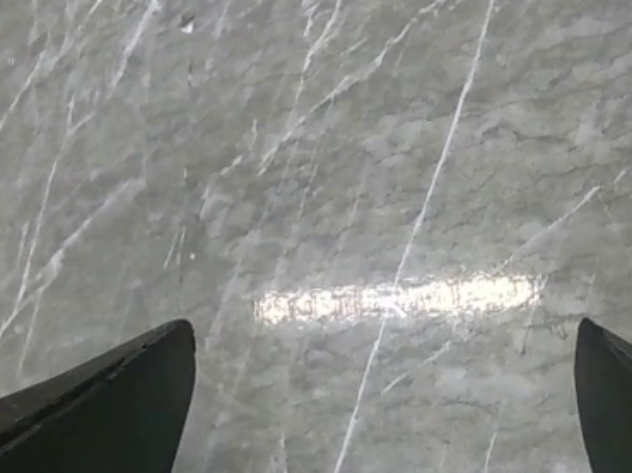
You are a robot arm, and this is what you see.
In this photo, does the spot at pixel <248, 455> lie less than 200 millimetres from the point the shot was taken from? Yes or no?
No

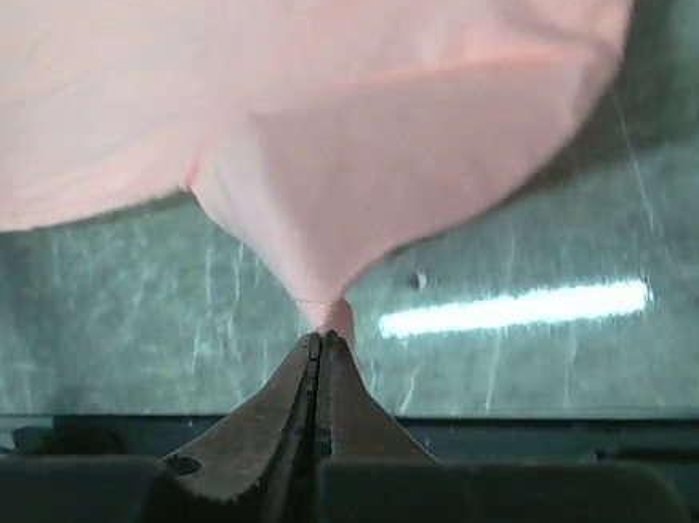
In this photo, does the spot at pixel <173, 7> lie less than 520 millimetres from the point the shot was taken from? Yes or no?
Yes

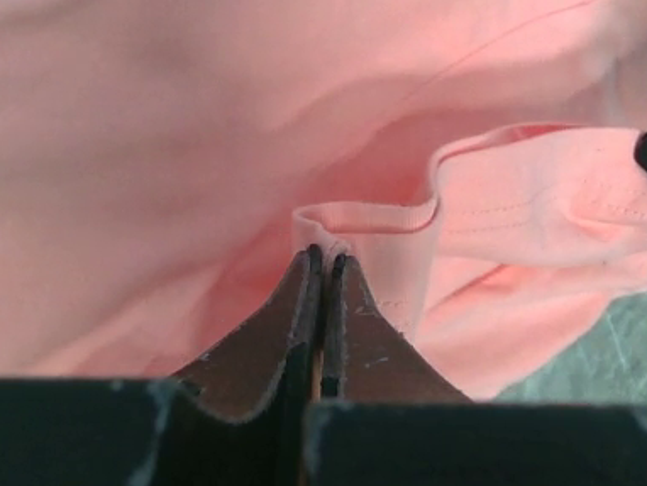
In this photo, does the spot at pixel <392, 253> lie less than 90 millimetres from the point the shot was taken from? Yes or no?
No

